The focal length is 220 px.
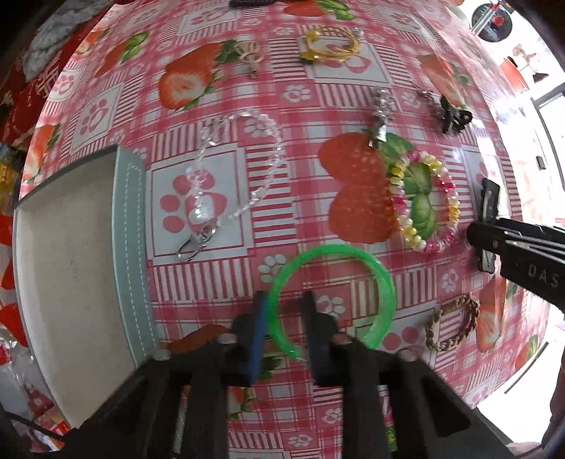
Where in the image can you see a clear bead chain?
(240,177)

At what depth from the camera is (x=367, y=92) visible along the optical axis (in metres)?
0.133

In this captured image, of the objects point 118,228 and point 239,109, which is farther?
point 239,109

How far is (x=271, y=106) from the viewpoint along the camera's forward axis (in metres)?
0.132

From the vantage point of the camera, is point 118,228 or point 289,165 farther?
point 289,165

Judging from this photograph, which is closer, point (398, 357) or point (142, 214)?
point (398, 357)

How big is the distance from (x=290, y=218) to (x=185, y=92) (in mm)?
136

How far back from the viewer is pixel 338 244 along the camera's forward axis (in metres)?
0.126

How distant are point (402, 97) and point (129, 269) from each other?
9.30 inches

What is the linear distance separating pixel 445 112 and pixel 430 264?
0.427 ft

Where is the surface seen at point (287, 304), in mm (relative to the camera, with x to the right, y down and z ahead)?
(2, 38, 128)

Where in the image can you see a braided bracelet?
(452, 325)

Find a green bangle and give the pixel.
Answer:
(353, 261)

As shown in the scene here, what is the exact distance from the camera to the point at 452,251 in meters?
0.129

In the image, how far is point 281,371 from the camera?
127 millimetres

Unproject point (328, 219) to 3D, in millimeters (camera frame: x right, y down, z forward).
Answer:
(27, -13, 129)

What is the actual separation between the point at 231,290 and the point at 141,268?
63 millimetres

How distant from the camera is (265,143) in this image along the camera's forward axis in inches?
5.15

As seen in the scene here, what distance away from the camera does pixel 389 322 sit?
122 mm

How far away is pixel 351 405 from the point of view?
0.047 m
